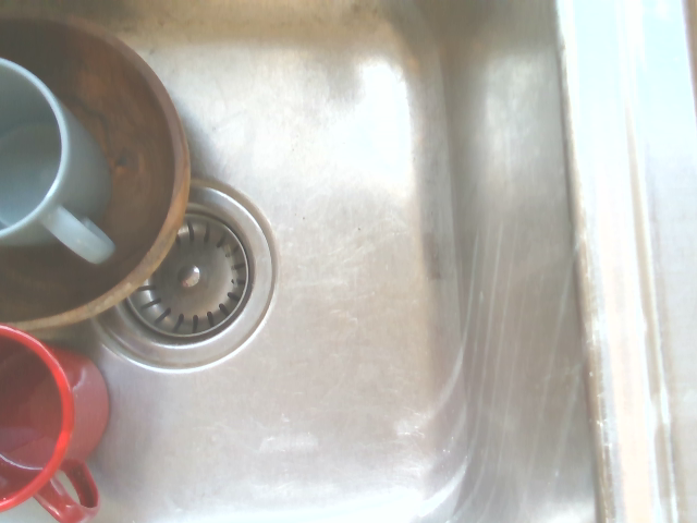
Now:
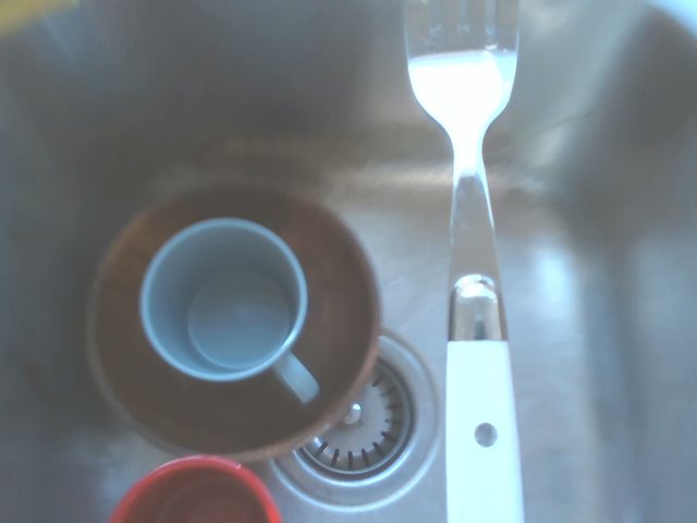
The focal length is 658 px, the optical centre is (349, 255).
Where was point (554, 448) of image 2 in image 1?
[406, 294]
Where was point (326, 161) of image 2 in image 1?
out of view
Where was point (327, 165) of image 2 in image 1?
out of view
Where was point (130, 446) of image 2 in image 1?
out of view
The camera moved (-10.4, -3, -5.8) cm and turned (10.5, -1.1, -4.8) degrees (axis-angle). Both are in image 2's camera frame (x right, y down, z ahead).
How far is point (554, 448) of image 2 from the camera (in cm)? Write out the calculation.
Match in image 1: (406, 294)
Lens distortion: small
Corrected for the turn = (406, 294) rotated by (-10.5, 1.1, 4.8) degrees = (412, 423)
Shift in x = 412 - 554 = -142 px
Pixels from centre = 412 - 349 = 63 px
Depth = (focal length * move right - pixels from centre * move ahead) / shift = (658 * (-10.4) - 63 * (-5.8)) / (-142) = (-6843.2 - (-365.4)) / (-142) = -6477.8 / (-142) = 45.6 cm
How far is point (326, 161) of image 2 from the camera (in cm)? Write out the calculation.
Match in image 1: out of view, so can't triangulate
Estimated depth ≈ 52.9 cm
